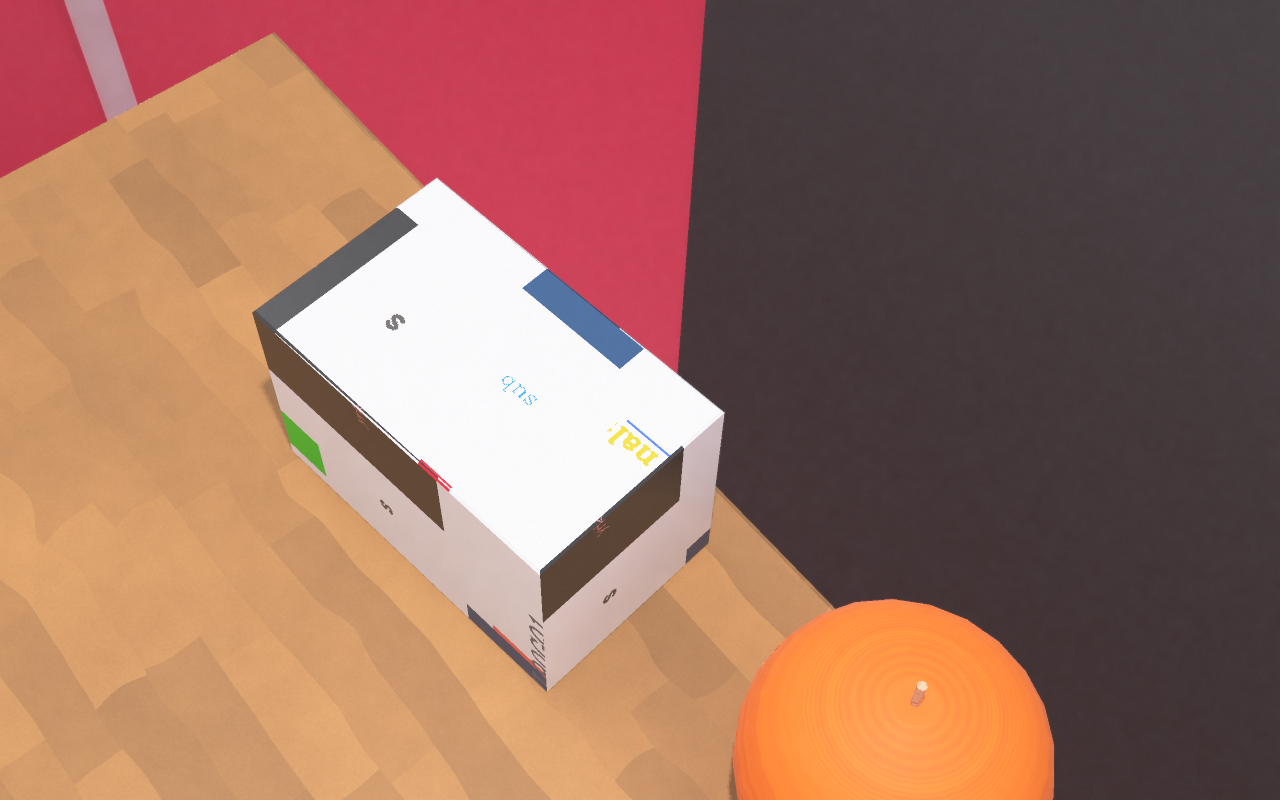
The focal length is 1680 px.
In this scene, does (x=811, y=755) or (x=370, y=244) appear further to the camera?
(x=370, y=244)

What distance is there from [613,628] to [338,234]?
177 millimetres

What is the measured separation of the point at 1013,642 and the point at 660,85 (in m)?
0.83

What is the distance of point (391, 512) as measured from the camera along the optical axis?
49.3 centimetres

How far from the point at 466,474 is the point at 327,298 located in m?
0.07

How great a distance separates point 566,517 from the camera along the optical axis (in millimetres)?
436

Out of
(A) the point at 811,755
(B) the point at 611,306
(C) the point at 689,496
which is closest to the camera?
(A) the point at 811,755

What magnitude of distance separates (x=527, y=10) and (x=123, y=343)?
117.6cm

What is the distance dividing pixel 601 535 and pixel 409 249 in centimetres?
10.4

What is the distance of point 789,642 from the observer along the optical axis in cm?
44.0

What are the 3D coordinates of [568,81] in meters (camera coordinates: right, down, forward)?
(-0.069, -0.306, 1.620)

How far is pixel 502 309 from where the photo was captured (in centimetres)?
47.1

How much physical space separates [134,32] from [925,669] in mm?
1414

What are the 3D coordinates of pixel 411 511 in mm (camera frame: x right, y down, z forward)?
(-65, 32, 477)

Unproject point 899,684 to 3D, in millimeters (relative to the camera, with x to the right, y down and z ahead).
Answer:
(64, 70, 413)

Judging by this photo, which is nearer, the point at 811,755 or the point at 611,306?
the point at 811,755

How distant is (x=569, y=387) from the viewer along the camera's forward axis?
45.7 centimetres

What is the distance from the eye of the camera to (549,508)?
43.7 cm

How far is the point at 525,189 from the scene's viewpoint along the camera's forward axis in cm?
154.6

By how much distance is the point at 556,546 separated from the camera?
43.1 cm

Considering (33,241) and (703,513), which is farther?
(33,241)

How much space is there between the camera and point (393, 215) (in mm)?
488

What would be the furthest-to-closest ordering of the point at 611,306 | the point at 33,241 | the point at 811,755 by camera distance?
the point at 611,306 → the point at 33,241 → the point at 811,755
